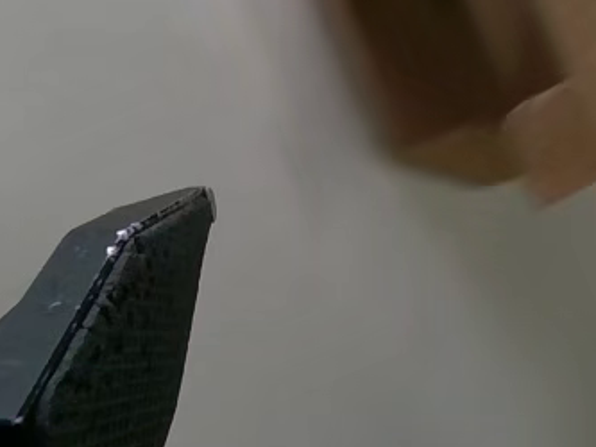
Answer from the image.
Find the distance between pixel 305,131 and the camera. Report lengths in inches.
6.8 inches

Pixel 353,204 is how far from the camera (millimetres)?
178 millimetres

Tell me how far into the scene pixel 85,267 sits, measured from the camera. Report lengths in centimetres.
7.1 centimetres

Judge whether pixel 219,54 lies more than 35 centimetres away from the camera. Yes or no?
no

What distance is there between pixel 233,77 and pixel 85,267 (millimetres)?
99 millimetres

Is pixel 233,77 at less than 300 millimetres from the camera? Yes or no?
yes

